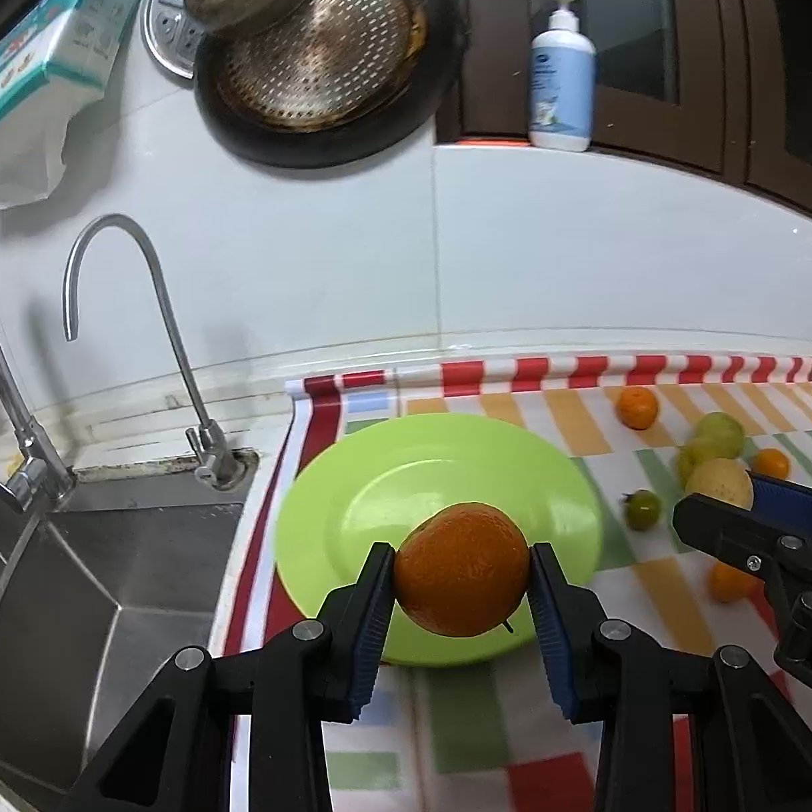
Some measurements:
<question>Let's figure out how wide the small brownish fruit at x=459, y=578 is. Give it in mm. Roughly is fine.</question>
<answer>39mm</answer>
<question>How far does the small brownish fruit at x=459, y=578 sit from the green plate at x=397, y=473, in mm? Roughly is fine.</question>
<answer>226mm</answer>
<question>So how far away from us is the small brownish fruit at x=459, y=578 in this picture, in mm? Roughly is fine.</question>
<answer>100mm</answer>
